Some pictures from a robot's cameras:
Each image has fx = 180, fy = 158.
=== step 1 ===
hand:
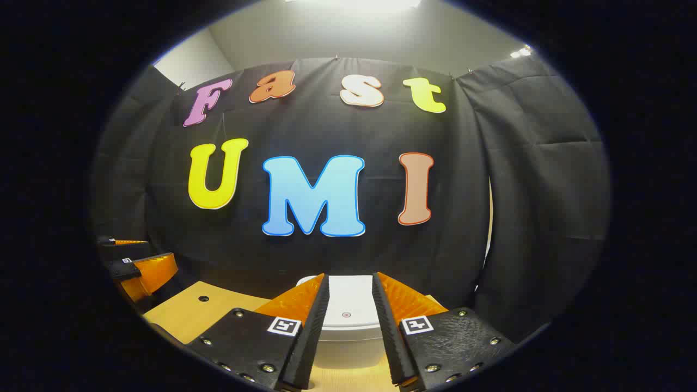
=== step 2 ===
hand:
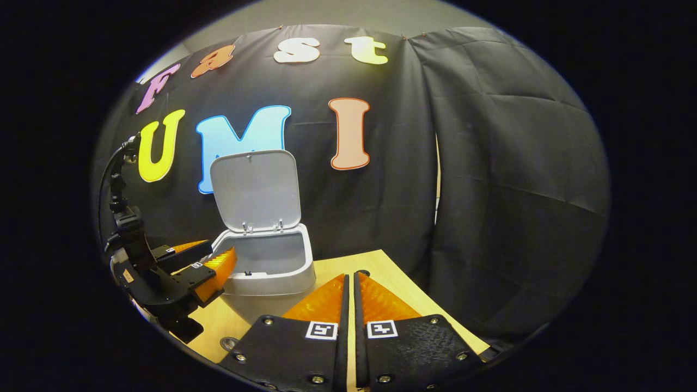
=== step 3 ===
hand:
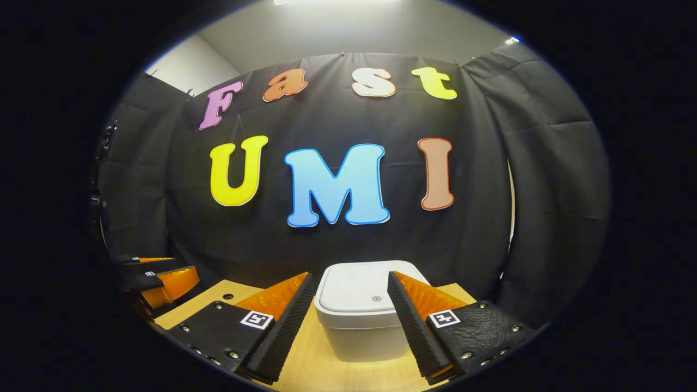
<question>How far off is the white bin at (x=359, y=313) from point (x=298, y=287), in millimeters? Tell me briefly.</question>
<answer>approx 152 millimeters</answer>
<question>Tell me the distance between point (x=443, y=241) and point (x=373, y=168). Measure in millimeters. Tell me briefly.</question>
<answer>Estimated: 415 millimeters.</answer>
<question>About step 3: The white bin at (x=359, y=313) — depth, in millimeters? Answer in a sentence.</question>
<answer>That's 207 millimeters.</answer>
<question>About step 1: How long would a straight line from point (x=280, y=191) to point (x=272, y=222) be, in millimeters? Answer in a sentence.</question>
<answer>They're about 124 millimeters apart.</answer>
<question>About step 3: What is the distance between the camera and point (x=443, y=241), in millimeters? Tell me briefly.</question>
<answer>Approximately 591 millimeters.</answer>
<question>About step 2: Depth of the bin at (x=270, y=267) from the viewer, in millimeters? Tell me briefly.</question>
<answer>411 millimeters from the camera.</answer>
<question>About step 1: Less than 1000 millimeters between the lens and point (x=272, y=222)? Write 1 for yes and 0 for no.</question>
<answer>1</answer>
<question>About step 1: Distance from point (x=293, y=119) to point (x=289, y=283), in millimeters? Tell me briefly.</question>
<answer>Around 701 millimeters, point to point.</answer>
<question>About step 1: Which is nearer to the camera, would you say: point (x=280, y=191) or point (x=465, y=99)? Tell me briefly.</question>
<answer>Point (x=280, y=191), by the look of it.</answer>
